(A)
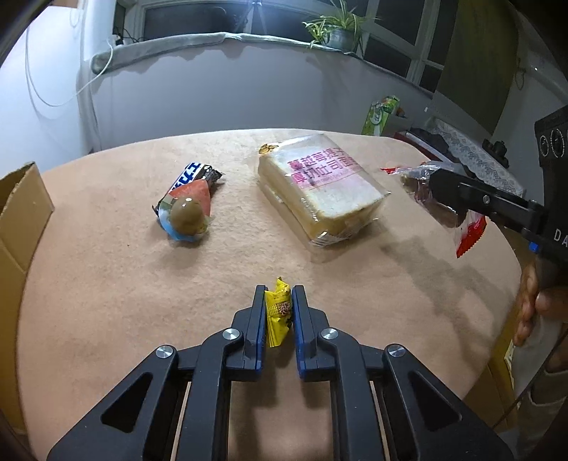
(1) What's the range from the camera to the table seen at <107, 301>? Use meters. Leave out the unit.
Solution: 0.107
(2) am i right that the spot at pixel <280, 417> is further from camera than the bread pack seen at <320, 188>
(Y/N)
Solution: N.
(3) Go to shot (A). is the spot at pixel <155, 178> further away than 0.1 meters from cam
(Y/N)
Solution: Y.
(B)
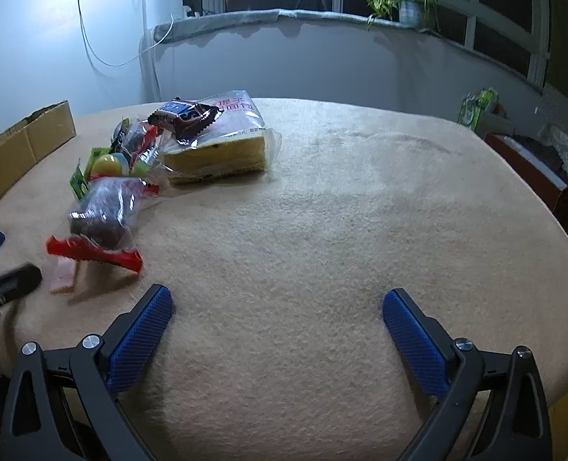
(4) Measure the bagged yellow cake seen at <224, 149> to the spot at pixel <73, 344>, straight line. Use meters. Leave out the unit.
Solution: 0.160
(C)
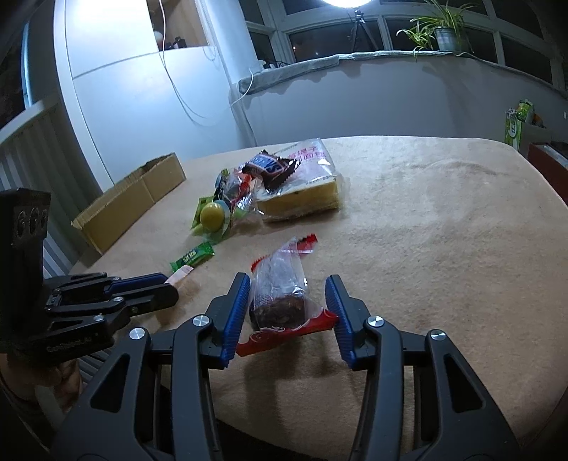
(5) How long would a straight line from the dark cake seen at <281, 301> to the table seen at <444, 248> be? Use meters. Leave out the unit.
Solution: 0.128
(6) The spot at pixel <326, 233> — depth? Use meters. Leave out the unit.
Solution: 0.184
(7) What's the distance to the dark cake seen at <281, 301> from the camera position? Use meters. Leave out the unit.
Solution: 0.101
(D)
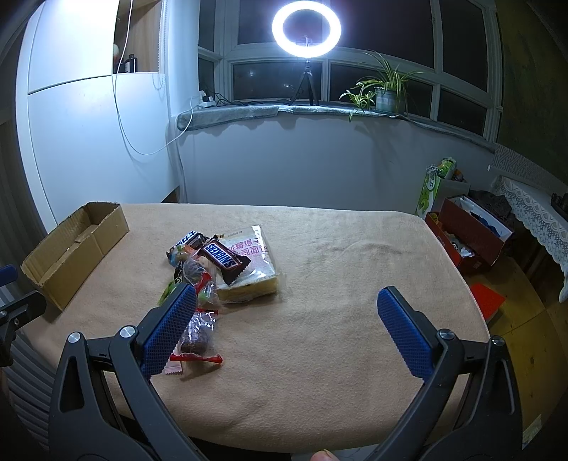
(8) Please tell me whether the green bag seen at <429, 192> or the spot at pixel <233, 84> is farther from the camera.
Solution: spot at pixel <233, 84>
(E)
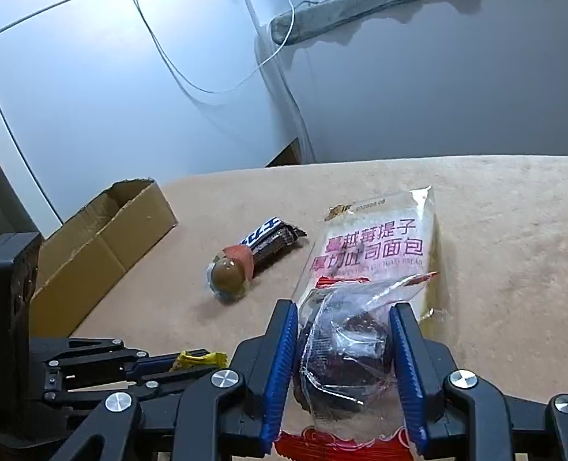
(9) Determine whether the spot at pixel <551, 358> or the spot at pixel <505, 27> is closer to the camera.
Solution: spot at pixel <551, 358>
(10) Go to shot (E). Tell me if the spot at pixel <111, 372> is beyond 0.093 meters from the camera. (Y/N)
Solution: Y.
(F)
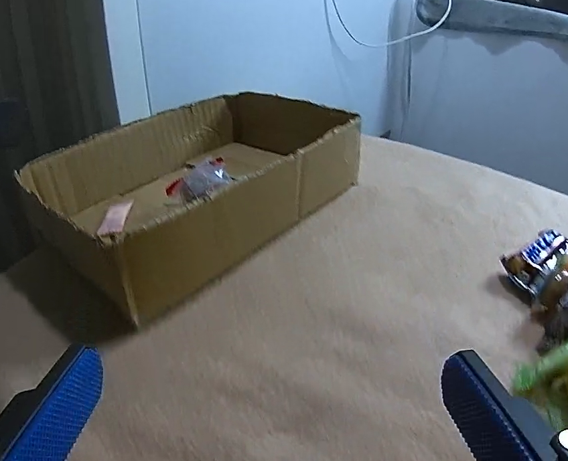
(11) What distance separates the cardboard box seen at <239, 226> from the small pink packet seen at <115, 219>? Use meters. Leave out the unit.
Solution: 0.118
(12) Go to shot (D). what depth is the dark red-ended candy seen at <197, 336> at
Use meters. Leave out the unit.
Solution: 0.204
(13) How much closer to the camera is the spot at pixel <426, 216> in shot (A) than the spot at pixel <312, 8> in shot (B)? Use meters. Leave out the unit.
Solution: 0.347
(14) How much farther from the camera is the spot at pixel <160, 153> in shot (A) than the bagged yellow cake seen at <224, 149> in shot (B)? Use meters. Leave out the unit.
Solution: 0.060
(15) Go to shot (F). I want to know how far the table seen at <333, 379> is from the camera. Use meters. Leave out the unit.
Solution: 0.195
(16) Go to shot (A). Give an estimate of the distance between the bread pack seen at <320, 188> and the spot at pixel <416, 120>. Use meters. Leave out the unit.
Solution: 1.219
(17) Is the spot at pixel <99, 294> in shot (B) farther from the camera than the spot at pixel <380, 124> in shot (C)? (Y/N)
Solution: N.
